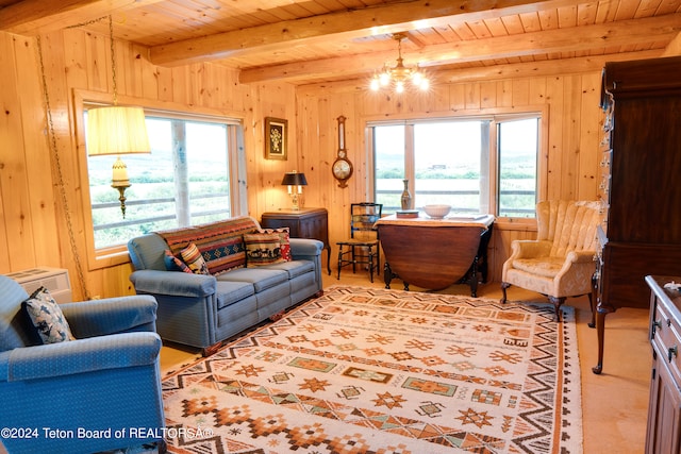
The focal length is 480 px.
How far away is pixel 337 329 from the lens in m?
3.74

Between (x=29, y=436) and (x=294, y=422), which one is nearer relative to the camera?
(x=29, y=436)

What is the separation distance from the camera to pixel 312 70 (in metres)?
4.66

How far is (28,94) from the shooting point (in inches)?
123

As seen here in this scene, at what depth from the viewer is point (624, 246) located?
2.50 metres

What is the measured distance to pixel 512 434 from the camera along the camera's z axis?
2242mm

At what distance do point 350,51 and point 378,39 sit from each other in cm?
41

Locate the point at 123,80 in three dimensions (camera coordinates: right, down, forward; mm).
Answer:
(-1687, -1144, 3742)

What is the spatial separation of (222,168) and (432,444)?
3.67m

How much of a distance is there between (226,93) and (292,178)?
1.17 meters

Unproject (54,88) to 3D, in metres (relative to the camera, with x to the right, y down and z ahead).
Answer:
(-1.95, -0.94, 3.28)

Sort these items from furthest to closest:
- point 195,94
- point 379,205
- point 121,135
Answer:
point 379,205
point 195,94
point 121,135

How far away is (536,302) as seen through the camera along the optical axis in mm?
4422

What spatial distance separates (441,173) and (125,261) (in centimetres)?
343

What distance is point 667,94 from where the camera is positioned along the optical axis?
2.35 metres

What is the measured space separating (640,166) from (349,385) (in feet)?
6.38

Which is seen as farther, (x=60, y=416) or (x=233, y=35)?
(x=233, y=35)

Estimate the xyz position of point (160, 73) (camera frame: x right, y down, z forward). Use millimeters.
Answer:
(-1527, -1297, 4066)

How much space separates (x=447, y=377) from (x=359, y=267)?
3.16 meters

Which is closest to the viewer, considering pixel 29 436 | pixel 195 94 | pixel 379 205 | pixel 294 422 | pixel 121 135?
pixel 29 436

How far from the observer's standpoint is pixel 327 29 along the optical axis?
10.8ft

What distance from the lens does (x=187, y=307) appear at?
3.30m

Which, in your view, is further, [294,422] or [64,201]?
[64,201]
